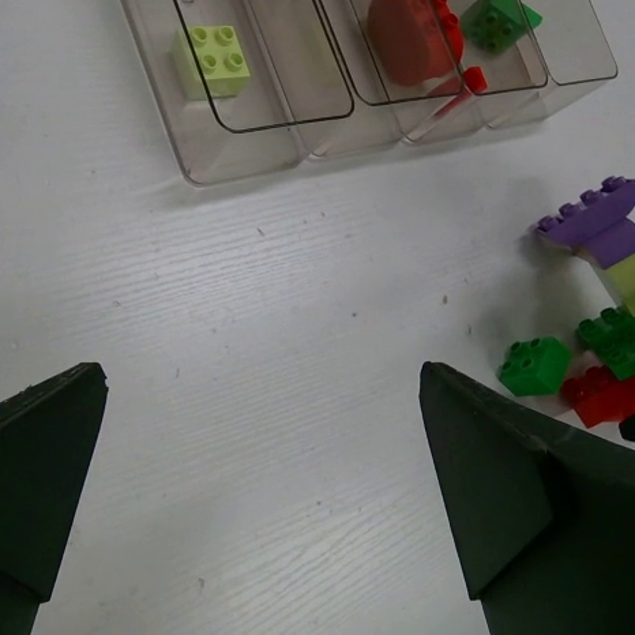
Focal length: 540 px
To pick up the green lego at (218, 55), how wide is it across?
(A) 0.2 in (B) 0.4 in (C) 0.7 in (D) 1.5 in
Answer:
D
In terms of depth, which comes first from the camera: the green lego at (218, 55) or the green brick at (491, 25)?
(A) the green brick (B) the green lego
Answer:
B
